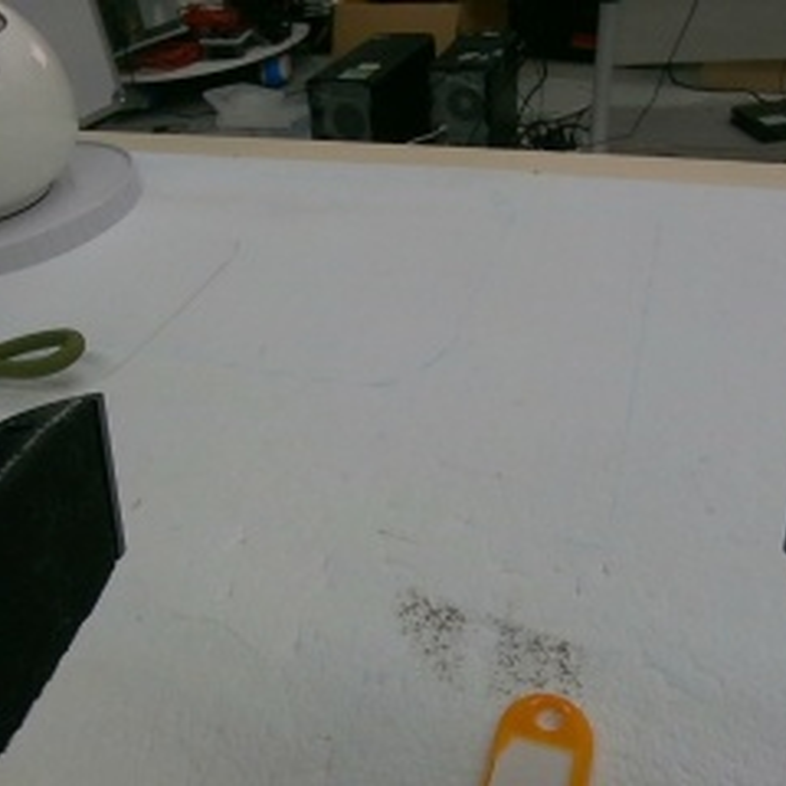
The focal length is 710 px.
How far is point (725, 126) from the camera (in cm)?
199.9
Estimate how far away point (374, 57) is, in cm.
166.9
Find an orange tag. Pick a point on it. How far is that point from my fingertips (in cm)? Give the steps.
Where the fingertips would meet: pixel (433, 433), depth ≈ 11.2 cm
Orange tag: pixel (542, 745), depth ≈ 16.2 cm
Ahead = object depth - fingertip depth = 16.2 - 11.2 = 5.0 cm
Right of the fingertips ≈ 2.9 cm
Down from the fingertips ≈ 7.4 cm
Distance = √(ahead² + right² + down²) = √(5.0² + 2.9² + 7.4²) = 9.4 cm
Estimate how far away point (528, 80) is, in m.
2.22
